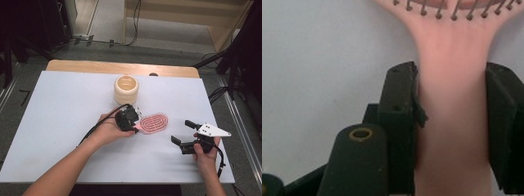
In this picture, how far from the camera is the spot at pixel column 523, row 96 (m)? 0.069 m
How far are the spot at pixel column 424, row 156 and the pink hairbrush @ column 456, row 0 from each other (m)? 0.046 m
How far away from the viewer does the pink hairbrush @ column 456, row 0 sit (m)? 0.087 m
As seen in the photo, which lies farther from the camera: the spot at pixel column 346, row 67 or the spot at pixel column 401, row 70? The spot at pixel column 346, row 67
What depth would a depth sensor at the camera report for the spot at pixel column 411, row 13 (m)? 0.089 m
